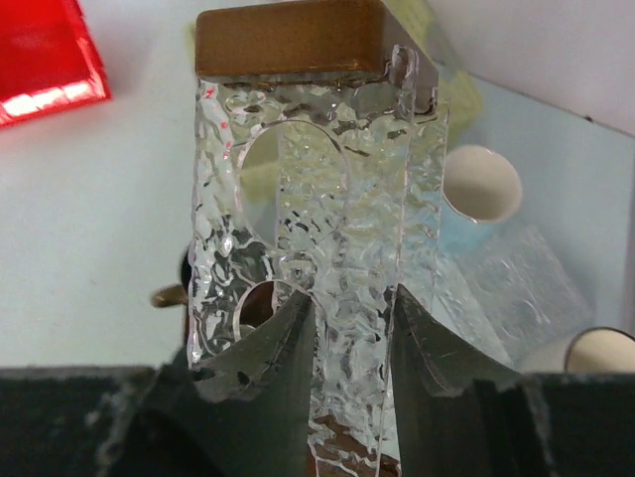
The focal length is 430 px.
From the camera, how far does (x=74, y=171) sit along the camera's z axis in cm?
50.1

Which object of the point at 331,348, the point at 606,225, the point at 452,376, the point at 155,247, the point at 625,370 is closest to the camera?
the point at 452,376

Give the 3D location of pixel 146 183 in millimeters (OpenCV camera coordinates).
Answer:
(-192, -62, 499)

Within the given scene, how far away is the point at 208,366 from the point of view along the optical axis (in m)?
0.08

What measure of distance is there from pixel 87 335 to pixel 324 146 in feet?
1.31

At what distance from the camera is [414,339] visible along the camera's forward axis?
9.1cm

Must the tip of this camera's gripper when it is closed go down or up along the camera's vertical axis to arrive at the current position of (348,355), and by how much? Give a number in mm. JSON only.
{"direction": "down", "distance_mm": 19}

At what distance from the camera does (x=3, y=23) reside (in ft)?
1.83

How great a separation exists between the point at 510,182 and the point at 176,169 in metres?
0.37

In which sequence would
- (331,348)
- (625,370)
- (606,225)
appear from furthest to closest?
1. (606,225)
2. (625,370)
3. (331,348)

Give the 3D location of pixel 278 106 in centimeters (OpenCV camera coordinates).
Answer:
(-1.1, -3.8, 12.5)

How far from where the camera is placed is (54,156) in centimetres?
50.8

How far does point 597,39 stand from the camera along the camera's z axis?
49.5 cm

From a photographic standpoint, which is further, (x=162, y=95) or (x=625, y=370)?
(x=162, y=95)

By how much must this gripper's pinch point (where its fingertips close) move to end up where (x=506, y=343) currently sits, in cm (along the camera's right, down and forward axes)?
(15.6, 7.5, 21.7)

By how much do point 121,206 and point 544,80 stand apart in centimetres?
56.9

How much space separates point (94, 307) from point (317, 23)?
421mm

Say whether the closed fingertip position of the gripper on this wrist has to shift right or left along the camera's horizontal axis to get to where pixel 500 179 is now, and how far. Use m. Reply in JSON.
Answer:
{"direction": "right", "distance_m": 0.166}

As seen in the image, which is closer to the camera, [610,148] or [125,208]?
[125,208]

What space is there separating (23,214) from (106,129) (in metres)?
0.13

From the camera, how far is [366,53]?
0.10m

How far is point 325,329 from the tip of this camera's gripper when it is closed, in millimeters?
21

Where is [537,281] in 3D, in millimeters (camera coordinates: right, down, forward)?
(205, 40, 382)

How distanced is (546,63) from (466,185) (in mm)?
285

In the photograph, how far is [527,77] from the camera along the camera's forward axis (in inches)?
22.74

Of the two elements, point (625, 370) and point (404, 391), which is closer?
point (404, 391)

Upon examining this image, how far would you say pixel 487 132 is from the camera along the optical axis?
55.4 cm
